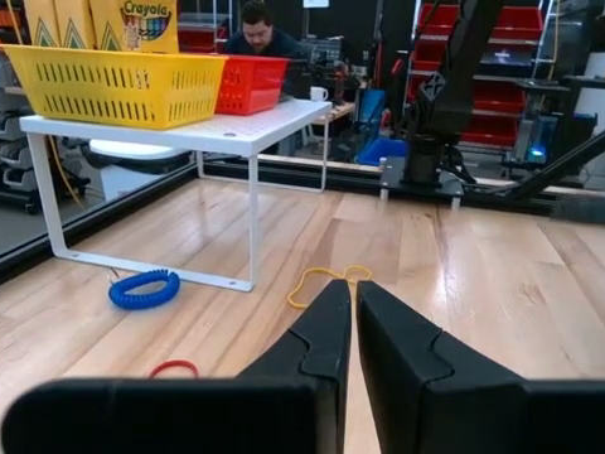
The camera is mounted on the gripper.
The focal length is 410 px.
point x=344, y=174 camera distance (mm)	688
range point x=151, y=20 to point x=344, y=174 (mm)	401
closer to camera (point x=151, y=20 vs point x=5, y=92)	point x=151, y=20
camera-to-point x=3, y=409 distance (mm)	244
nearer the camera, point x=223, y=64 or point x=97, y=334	point x=97, y=334
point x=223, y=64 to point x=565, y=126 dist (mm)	3700
